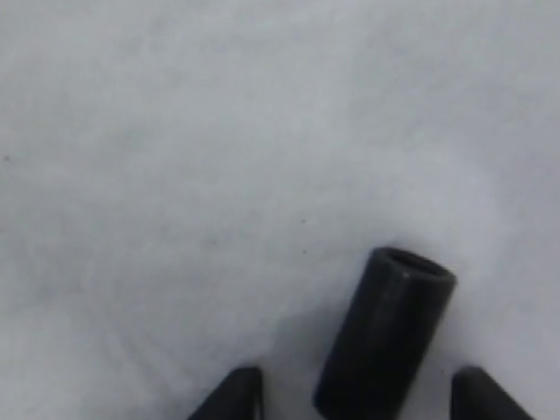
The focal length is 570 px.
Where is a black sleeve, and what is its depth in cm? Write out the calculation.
Pixel: (387, 341)
Edges: (341, 326), (422, 359)
Apparent span = sqrt((422 - 341)^2 + (359 - 326)^2) = 87 px
True span ≈ 1.8 cm
Depth = focal length * true span / apparent span = 570 * 1.8 / 87 = 11.8 cm
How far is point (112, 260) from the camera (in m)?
0.118
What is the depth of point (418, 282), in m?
0.111
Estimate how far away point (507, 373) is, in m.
0.142
